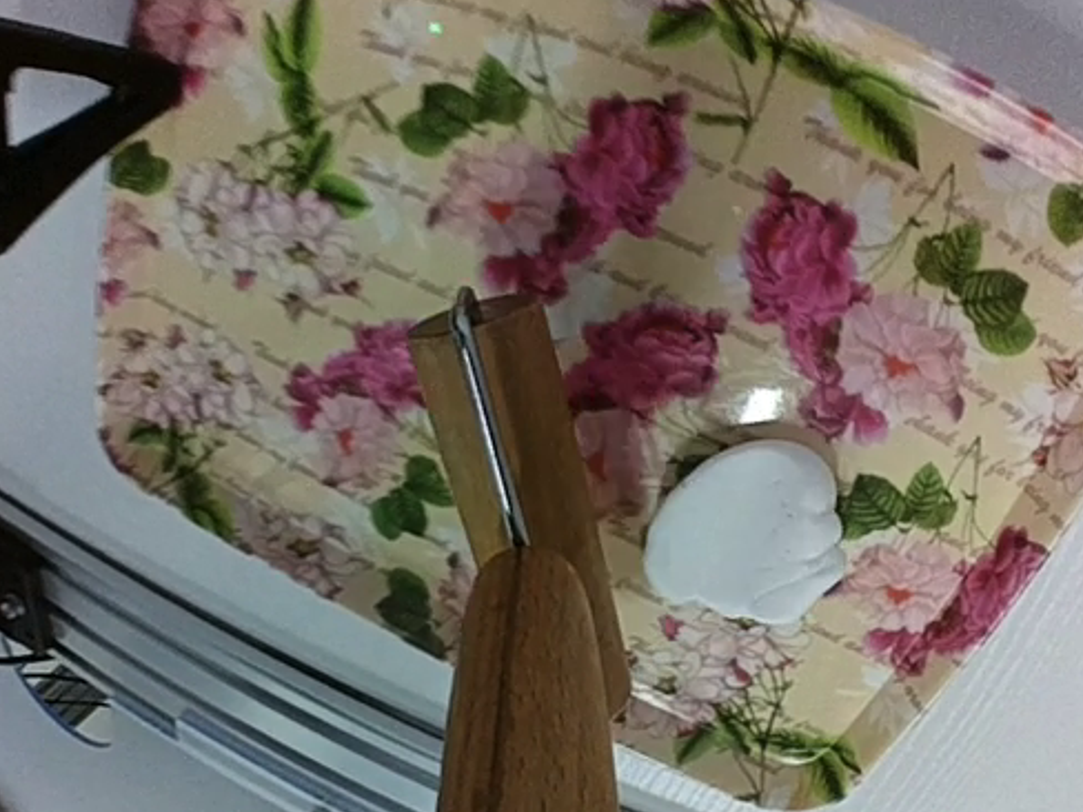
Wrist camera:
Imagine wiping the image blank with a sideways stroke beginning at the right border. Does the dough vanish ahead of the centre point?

yes

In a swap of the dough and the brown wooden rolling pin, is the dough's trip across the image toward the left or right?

left

